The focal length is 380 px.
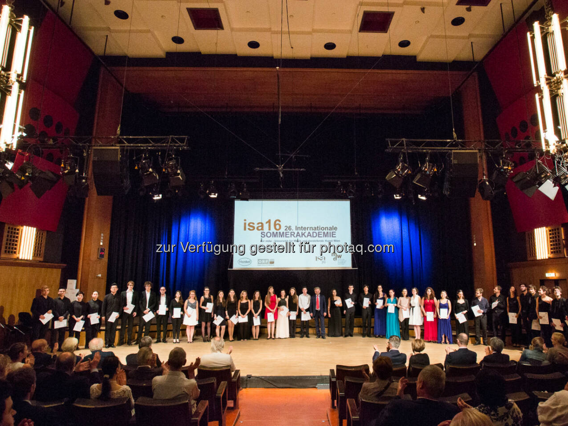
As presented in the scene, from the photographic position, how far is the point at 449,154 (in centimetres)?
735

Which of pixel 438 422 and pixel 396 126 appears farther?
pixel 396 126

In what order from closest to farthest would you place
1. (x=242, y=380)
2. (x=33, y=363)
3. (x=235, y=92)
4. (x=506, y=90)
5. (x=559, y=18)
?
(x=33, y=363) → (x=242, y=380) → (x=559, y=18) → (x=506, y=90) → (x=235, y=92)

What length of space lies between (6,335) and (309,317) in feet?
21.1

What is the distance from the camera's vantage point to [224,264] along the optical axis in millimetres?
11433

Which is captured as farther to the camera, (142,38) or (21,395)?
(142,38)

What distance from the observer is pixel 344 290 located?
11482 millimetres

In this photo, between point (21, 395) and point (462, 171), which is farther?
point (462, 171)

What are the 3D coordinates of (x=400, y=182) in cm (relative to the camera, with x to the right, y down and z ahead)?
(234, -62, 769)

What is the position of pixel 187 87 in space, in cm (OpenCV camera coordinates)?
(-271, -350, 1061)

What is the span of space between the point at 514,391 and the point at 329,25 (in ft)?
25.5

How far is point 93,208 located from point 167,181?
8.17ft

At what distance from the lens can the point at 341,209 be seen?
37.2ft

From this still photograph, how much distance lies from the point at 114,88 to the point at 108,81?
257 millimetres

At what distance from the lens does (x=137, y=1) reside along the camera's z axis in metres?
7.85

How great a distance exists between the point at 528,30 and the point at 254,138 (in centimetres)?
723

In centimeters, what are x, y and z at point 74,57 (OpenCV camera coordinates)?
(-478, -354, 865)

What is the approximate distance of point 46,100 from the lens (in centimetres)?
787

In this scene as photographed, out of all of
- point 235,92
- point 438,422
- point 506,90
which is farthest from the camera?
point 235,92

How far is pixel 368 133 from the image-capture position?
11.9 metres

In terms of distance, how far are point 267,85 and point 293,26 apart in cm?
216

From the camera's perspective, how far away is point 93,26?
8579 mm

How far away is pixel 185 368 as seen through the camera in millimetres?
3833
